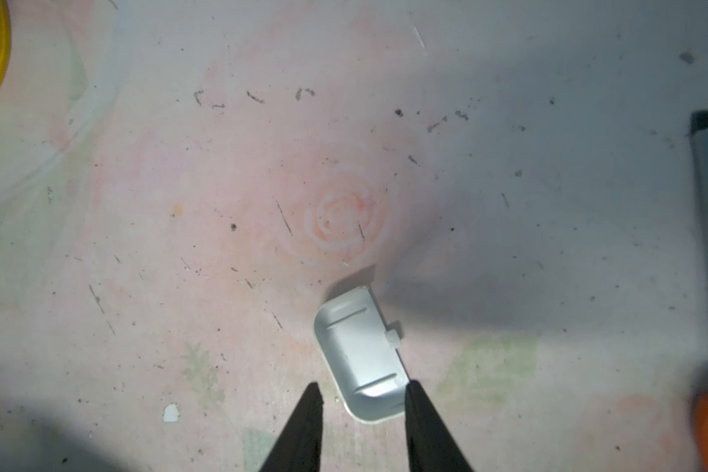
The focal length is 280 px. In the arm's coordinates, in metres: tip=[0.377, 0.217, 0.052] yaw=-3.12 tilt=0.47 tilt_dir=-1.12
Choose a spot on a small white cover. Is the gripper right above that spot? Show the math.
Small white cover: at (359, 355)
Spot straight below the gripper: (373, 350)
Offset right in the image ≈ -0.006 m
Offset up in the image ≈ -0.003 m
Image right, in the arm's axes = (cos(yaw), sin(yaw)) = (cos(-3.12), sin(-3.12)) = (-1.000, -0.022)
Image up, in the arm's axes = (-sin(yaw), cos(yaw)) = (0.022, -1.000)
Move = offset right × image right + offset up × image up = -0.006 × (-1.000, -0.022) + (-0.003) × (0.022, -1.000) = (0.006, 0.003) m
Goal = tip + move = (0.377, 0.217) + (0.006, 0.003) = (0.383, 0.220) m
Distance to move = √(0.006² + 0.003²) = 0.007 m
Lined up (within 0.02 m)? 0.007 < 0.02, so yes
